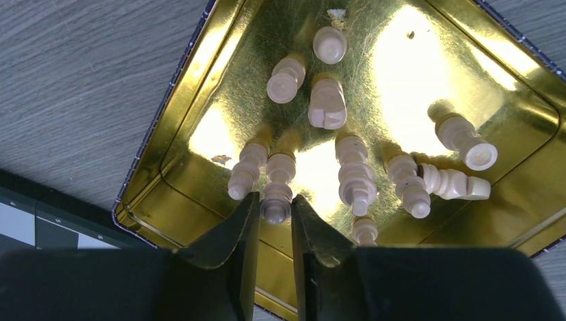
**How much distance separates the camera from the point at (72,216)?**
Approximately 20.9 cm.

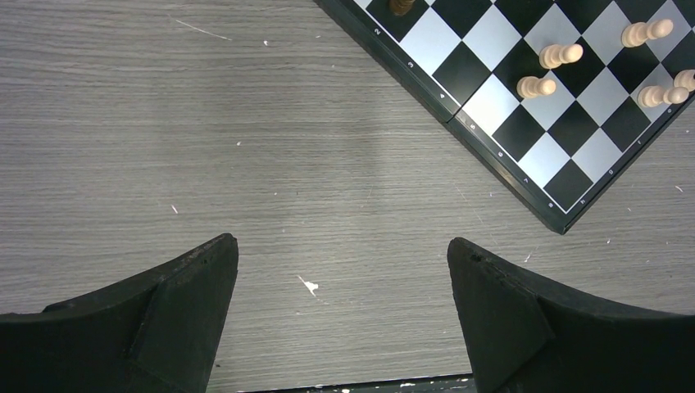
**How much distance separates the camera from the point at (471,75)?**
Approximately 25.0 cm.

